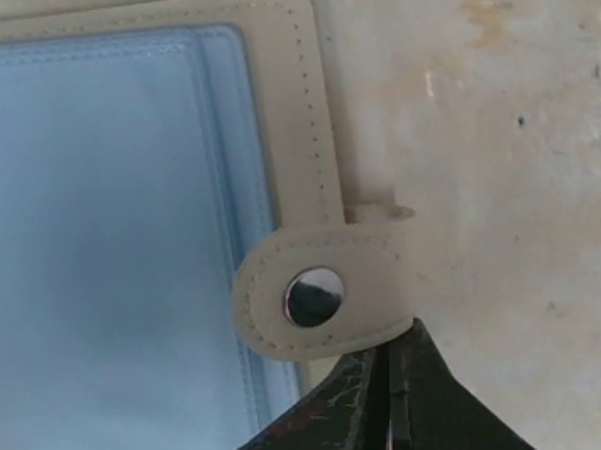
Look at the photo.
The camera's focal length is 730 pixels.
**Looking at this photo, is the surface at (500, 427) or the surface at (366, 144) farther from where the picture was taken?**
The surface at (366, 144).

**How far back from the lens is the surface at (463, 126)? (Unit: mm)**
136 mm.

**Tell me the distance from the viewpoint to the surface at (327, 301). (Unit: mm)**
141 mm.

